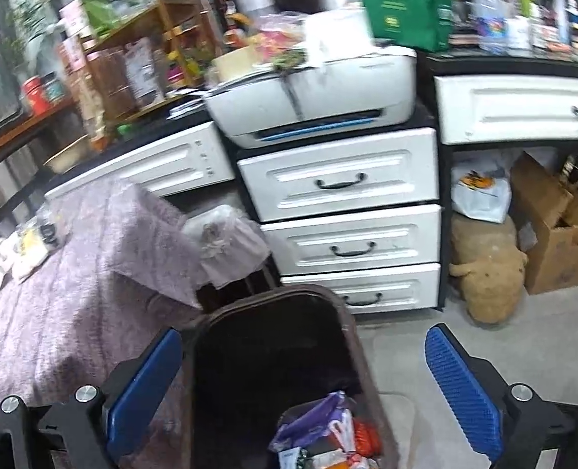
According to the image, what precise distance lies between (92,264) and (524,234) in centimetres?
106.5

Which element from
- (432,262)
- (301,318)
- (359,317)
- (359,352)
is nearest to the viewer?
(359,352)

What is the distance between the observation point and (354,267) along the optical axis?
79.6 cm

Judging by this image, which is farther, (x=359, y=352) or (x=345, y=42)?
(x=345, y=42)

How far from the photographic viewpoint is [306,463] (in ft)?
1.37

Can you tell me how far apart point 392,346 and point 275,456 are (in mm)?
523

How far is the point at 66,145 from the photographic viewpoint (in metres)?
1.27

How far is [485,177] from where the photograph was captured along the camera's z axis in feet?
2.62

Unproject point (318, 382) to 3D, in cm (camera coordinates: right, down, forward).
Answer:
(5.0, 25.8, 50.1)

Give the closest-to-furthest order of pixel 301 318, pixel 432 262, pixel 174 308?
pixel 174 308, pixel 301 318, pixel 432 262

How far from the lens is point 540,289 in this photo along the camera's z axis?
0.76 m

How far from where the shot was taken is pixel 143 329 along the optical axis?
0.29 meters

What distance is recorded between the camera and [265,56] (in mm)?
621

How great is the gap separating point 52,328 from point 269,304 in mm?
273

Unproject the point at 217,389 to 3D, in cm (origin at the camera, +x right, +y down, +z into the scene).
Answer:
(-10.1, 21.3, 38.6)

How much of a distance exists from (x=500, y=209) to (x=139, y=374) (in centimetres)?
93.9

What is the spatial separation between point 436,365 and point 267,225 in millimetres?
694

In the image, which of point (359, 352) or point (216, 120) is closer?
point (359, 352)

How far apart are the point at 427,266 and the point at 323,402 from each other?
452 millimetres

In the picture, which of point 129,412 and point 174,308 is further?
point 174,308

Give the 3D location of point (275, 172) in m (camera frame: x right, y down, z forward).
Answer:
(-0.031, -0.139, 0.688)

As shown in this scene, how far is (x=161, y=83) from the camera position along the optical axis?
2.703 feet

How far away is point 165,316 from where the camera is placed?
343 millimetres
